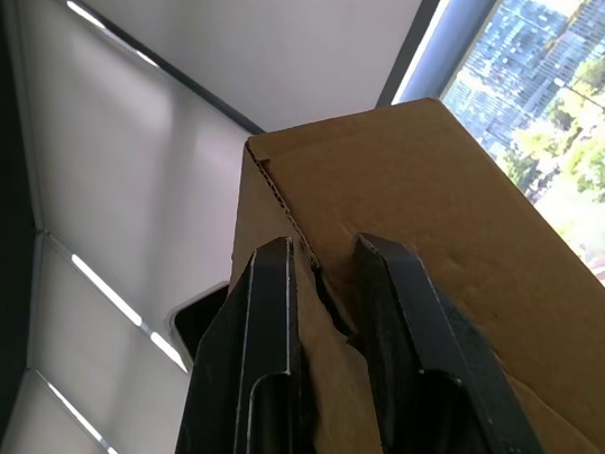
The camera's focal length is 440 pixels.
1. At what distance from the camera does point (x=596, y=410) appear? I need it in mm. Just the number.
93
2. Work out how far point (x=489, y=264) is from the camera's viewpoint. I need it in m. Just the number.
0.112
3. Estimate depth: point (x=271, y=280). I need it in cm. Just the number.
7.8
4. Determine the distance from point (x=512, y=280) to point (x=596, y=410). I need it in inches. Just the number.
1.3
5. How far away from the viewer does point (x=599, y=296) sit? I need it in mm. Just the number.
113
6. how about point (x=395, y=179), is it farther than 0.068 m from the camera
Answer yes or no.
Yes
